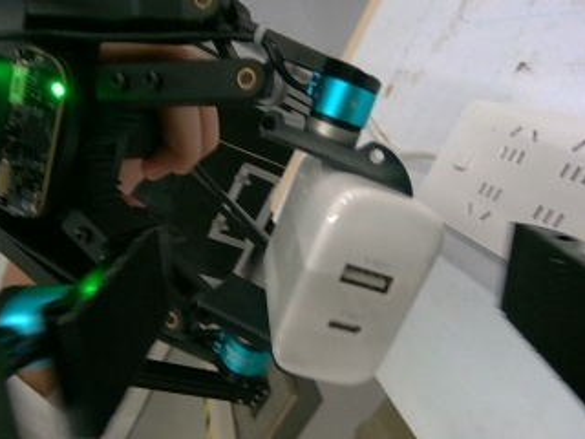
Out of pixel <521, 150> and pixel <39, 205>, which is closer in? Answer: pixel <39, 205>
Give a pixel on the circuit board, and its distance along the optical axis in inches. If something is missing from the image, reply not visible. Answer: <31, 110>, 3.6 inches
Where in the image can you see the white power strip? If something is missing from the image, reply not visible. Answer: <582, 192>
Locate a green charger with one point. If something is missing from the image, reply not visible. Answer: not visible
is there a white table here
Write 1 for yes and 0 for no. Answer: 1
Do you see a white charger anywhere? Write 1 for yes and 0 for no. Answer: 1
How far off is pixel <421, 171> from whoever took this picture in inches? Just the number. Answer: 13.8
